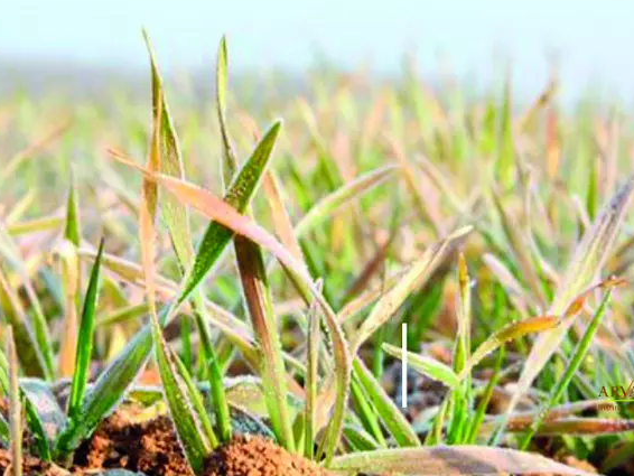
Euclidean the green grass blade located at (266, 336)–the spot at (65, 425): 0.067 meters
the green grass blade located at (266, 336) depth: 0.539 meters
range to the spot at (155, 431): 0.578 meters
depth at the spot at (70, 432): 0.555 meters
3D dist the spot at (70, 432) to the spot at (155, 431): 0.033 meters
